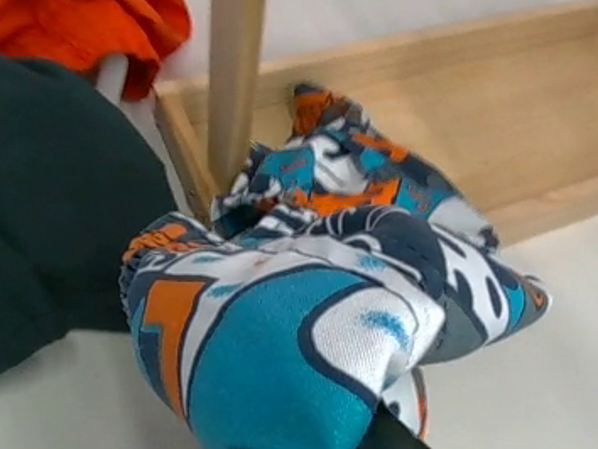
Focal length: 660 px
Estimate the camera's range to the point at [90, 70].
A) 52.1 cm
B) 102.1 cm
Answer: A
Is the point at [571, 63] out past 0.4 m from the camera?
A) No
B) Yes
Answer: B
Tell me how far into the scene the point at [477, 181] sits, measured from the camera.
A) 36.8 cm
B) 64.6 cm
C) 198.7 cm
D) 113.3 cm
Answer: B
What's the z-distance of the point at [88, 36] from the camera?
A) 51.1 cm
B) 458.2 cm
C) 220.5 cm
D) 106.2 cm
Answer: A
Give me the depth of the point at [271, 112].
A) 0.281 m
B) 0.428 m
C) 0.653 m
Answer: C
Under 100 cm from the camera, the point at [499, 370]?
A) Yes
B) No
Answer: A
